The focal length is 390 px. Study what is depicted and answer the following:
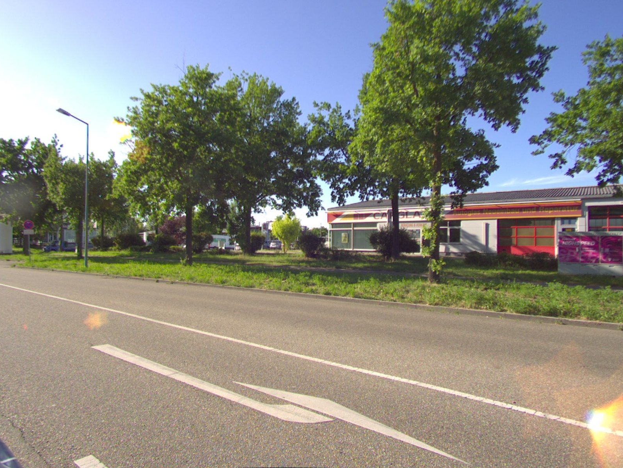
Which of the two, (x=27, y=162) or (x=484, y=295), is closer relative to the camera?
(x=484, y=295)

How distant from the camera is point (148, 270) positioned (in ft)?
60.7

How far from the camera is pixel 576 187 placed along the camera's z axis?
33.0 m

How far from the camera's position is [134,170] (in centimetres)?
1765

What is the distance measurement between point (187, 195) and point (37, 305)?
29.8 feet

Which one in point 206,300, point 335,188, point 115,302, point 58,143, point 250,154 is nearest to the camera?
point 115,302

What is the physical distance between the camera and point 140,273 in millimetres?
17768

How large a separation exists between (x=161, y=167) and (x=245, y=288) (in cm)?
691

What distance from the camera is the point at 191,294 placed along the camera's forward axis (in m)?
12.1

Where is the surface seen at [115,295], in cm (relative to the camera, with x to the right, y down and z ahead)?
(-615, 185, 1180)

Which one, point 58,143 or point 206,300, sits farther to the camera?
point 58,143

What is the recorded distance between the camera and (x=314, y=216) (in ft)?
97.6

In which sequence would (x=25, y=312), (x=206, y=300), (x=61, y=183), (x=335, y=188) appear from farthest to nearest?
(x=61, y=183)
(x=335, y=188)
(x=206, y=300)
(x=25, y=312)

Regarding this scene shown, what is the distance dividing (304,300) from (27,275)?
53.2ft

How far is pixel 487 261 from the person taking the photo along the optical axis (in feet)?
64.3

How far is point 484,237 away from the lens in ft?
97.5

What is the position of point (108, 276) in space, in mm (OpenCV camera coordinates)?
(-9963, 2007, 18366)

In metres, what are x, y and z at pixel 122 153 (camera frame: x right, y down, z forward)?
(-10.44, -4.29, 20.78)

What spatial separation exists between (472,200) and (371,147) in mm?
20569

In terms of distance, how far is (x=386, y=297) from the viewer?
11053 millimetres

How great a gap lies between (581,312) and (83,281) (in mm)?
17313

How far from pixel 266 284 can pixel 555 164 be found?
1315 centimetres

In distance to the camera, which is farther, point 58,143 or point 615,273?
point 58,143
